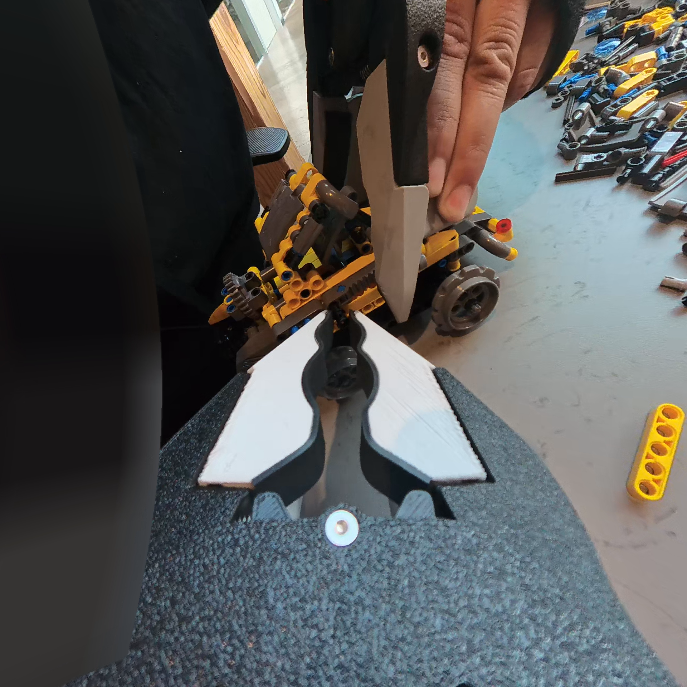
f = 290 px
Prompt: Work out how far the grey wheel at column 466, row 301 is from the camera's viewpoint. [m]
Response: 0.16 metres

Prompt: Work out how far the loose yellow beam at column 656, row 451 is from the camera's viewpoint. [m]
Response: 0.12 metres

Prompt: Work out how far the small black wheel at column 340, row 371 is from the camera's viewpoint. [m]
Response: 0.16 metres

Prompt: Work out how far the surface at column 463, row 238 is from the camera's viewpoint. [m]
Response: 0.15 metres

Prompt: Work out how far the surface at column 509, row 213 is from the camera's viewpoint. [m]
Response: 0.20 metres

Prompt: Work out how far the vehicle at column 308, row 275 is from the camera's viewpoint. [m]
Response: 0.15 metres

